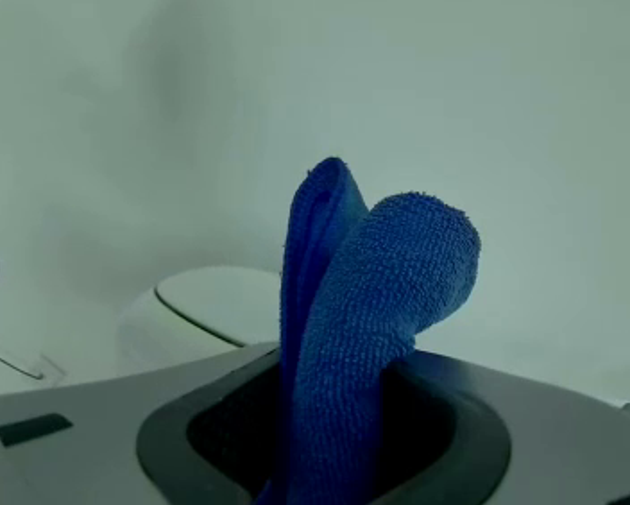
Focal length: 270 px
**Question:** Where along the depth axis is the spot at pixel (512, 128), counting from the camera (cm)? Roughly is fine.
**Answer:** 24 centimetres

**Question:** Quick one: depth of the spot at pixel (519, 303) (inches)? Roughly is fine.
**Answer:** 14 inches

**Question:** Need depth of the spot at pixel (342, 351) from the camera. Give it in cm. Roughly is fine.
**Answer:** 8 centimetres

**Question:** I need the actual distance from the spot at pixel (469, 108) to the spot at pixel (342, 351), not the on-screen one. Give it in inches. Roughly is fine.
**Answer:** 12 inches

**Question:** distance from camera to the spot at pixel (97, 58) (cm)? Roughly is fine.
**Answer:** 37 centimetres

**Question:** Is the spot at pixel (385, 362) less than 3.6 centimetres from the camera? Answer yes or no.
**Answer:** no

